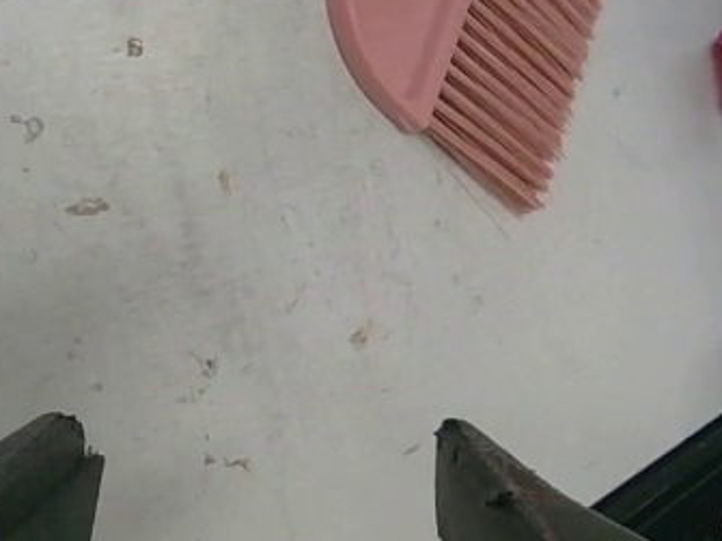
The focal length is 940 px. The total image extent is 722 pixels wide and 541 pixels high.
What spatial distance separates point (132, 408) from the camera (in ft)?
0.779

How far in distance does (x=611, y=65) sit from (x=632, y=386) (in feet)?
0.424

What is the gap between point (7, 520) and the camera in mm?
101

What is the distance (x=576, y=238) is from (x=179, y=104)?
0.578 ft

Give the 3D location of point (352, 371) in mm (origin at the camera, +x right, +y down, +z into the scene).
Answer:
(-3, 31, 287)

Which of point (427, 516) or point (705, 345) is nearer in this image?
point (427, 516)

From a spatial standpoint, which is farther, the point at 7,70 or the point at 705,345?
the point at 705,345

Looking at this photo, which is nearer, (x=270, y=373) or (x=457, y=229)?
(x=270, y=373)

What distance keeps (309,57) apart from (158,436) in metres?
0.121

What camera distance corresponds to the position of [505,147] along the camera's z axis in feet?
1.098

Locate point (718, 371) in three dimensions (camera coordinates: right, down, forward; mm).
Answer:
(160, 46, 429)

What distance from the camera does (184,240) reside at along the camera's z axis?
0.824 feet

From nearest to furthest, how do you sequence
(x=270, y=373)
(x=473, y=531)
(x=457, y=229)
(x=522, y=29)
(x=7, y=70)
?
(x=473, y=531)
(x=7, y=70)
(x=270, y=373)
(x=457, y=229)
(x=522, y=29)

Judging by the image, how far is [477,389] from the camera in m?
0.325

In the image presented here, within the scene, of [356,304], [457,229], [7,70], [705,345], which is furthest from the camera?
[705,345]

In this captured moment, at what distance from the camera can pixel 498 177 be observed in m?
0.330

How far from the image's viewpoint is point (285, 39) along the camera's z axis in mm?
278

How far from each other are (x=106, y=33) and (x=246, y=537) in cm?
14.2

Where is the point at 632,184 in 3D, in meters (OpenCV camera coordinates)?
(0.110, -0.034, 0.392)

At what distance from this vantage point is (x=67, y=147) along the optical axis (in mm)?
231

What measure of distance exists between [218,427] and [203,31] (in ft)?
0.359

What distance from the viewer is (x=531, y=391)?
1.126 feet

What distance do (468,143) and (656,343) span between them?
136 millimetres
